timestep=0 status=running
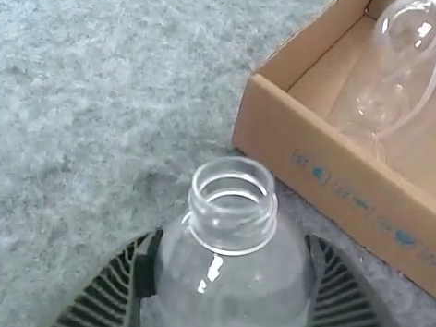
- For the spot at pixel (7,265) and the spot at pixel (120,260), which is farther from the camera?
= spot at pixel (7,265)
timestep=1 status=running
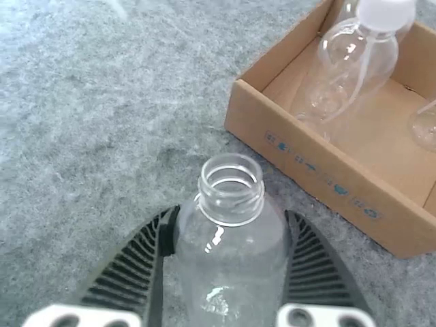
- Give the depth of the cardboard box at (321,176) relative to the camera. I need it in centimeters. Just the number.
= 22.8
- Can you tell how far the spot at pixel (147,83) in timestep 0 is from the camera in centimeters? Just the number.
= 28.0
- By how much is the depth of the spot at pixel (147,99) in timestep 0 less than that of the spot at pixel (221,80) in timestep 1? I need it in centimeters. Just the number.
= 4.1
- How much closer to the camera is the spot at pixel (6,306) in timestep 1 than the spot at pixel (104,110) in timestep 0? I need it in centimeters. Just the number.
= 7.0
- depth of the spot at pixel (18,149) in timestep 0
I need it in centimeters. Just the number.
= 24.2
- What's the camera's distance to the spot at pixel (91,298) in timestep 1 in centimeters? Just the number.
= 8.3
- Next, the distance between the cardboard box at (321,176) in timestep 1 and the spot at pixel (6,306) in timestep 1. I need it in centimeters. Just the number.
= 22.8
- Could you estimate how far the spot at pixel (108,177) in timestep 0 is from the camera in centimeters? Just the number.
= 23.9
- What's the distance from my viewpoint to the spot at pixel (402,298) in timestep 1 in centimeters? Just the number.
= 22.8
